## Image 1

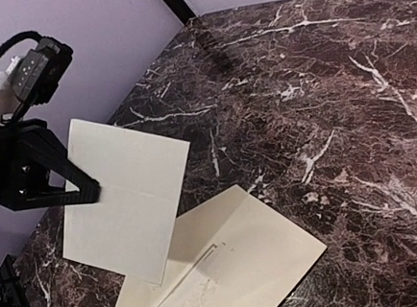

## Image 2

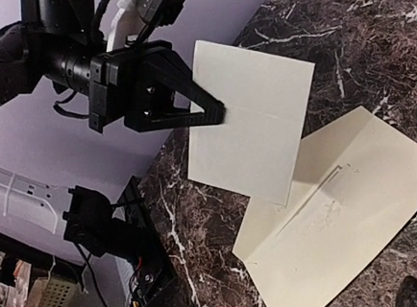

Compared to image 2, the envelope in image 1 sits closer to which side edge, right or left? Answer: left
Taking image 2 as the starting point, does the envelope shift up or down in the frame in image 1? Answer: down
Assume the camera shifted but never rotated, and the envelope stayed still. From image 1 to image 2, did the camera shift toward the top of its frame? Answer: no
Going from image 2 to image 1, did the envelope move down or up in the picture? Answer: down
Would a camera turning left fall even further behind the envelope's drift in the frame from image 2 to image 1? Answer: no
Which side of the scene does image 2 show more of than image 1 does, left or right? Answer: left
